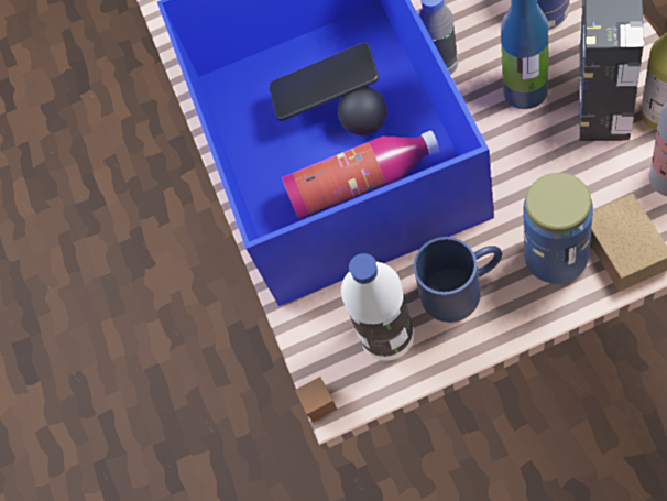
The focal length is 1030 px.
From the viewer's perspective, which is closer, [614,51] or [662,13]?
[614,51]

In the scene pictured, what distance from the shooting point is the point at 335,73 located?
4.527 feet

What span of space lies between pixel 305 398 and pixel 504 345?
0.25 m

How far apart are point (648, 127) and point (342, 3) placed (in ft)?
1.52

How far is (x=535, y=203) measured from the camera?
1.15 m

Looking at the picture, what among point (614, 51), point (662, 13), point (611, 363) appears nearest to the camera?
point (614, 51)

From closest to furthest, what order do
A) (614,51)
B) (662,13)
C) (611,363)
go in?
(614,51), (611,363), (662,13)

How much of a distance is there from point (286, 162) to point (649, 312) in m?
0.95

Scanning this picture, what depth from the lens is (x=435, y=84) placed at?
51.85 inches

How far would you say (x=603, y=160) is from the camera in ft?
4.36

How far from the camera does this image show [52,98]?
2530mm

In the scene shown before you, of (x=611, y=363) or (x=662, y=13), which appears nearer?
(x=611, y=363)

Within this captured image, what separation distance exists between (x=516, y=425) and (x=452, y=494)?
181 millimetres

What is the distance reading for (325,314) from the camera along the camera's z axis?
1.30 metres

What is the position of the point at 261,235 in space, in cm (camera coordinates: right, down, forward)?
(-9.6, -2.0, 136.6)

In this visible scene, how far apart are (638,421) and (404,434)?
444 millimetres

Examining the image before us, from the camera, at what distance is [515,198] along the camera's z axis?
1.33m

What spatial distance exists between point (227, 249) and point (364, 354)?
1.03 meters

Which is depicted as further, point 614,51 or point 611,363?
point 611,363

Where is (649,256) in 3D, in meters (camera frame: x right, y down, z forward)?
(0.375, 0.007, 1.216)

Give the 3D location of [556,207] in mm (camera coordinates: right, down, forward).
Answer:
(249, -48, 1146)

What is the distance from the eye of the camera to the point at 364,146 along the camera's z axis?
4.356ft

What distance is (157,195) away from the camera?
2349mm
